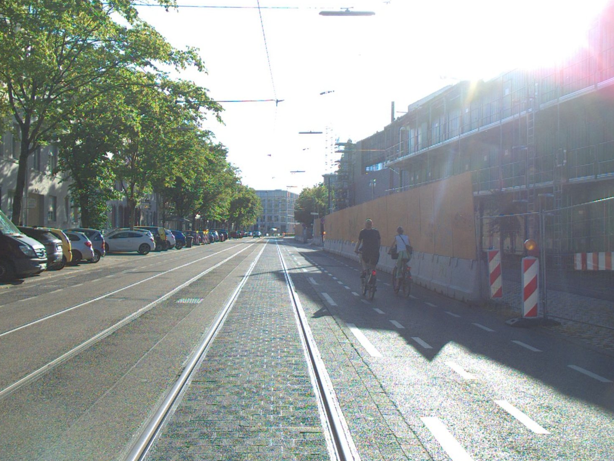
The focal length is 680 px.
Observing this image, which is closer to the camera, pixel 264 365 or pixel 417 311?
pixel 264 365

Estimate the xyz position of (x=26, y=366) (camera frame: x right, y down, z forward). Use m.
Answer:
(-3.14, 1.45, 7.49)

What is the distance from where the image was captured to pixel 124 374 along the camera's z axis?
23.4ft

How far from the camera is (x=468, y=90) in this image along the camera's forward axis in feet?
121

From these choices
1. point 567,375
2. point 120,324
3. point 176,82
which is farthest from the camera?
point 176,82

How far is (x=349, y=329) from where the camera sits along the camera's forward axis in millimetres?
10749

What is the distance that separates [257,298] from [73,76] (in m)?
19.0

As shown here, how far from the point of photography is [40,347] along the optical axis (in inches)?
342

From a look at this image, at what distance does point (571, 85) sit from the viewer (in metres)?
26.4

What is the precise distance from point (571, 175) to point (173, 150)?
30.2m

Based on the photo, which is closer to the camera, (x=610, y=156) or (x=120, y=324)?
(x=120, y=324)

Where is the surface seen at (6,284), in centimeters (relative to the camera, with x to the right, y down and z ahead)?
(-886, 152, 1978)

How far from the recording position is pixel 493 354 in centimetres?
882

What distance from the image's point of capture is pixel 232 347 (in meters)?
8.90

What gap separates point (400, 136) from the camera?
161ft

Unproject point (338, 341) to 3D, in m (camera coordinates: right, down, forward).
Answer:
(0.44, 1.49, 9.58)

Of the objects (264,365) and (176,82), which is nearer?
(264,365)

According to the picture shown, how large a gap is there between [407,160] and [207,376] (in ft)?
129

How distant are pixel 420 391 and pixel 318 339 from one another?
3176 mm

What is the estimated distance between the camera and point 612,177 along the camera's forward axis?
858 inches

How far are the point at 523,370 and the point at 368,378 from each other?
6.41ft

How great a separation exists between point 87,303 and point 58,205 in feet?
110

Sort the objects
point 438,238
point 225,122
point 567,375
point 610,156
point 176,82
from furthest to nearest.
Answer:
point 176,82 → point 225,122 → point 610,156 → point 438,238 → point 567,375
